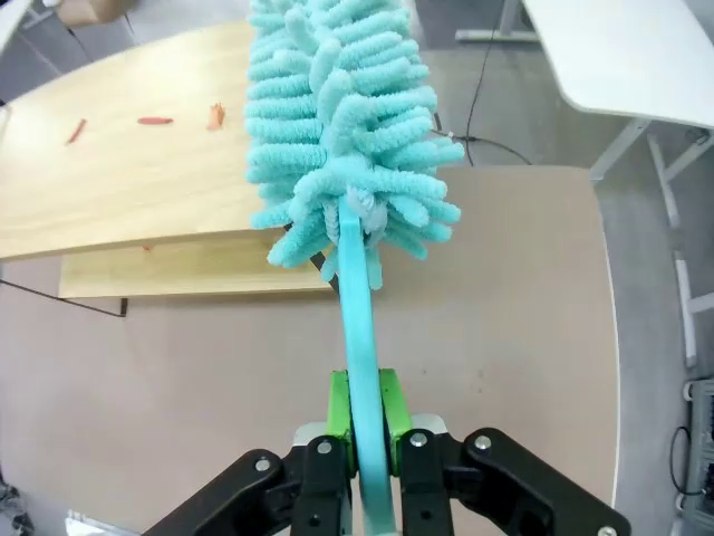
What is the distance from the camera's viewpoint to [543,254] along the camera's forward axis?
1.731ft

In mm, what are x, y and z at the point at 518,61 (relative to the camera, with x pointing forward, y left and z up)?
(1542, -758, 981)

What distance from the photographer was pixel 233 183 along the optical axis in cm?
25.6

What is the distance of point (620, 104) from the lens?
586 millimetres

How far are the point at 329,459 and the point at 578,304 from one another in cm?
51.3

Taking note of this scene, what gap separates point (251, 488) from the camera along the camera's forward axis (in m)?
0.088

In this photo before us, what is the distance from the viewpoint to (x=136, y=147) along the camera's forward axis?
283 mm

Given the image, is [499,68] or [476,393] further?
[499,68]

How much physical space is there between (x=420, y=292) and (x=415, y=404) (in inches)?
6.12

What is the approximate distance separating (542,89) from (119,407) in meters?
1.826

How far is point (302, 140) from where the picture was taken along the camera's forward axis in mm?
136

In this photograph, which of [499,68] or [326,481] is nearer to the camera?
[326,481]

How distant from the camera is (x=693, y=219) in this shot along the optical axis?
4.001ft

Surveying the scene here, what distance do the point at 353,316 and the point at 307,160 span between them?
0.054 m

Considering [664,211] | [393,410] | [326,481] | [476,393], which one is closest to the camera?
[326,481]

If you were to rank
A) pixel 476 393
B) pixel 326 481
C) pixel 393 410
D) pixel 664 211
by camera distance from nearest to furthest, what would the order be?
pixel 326 481
pixel 393 410
pixel 476 393
pixel 664 211

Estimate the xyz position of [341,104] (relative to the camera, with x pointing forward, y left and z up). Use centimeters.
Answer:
(12.0, 0.2, 5.5)

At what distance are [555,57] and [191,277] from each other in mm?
735

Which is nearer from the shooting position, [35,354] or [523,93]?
[35,354]

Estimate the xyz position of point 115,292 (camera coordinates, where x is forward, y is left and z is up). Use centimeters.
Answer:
(39.3, 25.4, -1.2)

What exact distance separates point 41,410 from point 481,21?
7.318 ft

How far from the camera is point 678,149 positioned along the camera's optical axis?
1.289m

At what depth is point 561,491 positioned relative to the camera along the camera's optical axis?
0.076 meters
